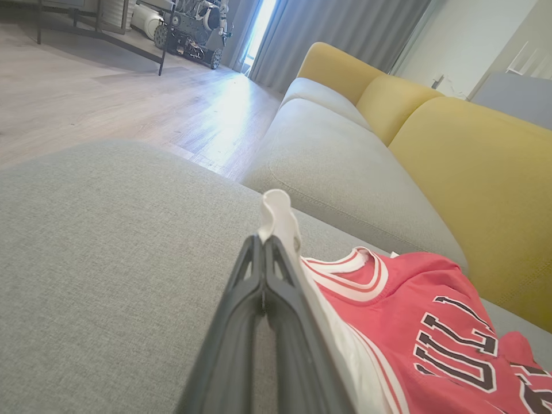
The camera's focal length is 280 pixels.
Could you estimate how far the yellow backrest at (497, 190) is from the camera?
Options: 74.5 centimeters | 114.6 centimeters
74.5 centimeters

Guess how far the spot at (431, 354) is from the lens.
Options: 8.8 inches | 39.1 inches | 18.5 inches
8.8 inches

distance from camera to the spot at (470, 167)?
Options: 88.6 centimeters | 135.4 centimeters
88.6 centimeters

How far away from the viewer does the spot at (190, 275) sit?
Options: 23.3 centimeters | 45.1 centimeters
23.3 centimeters

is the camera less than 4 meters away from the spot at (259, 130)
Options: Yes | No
Yes

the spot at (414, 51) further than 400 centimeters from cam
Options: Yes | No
No

